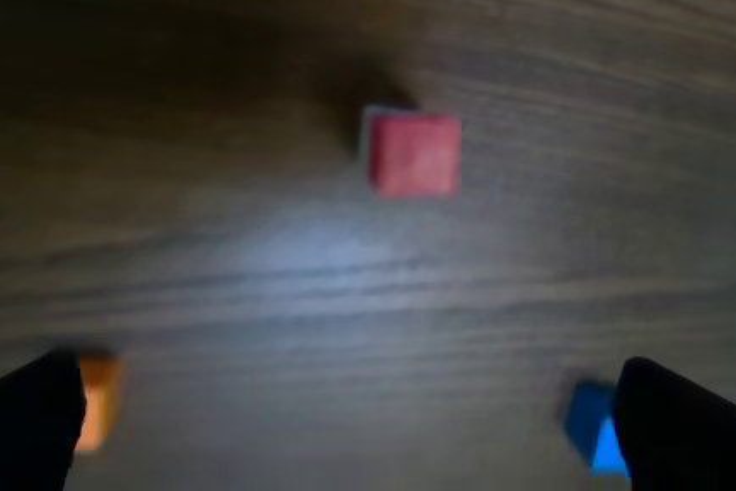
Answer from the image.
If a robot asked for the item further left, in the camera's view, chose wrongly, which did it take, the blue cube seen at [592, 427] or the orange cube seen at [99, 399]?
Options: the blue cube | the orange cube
the blue cube
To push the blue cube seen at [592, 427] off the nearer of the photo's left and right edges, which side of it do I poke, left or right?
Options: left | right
left
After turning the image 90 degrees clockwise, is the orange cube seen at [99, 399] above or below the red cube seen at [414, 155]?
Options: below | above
above
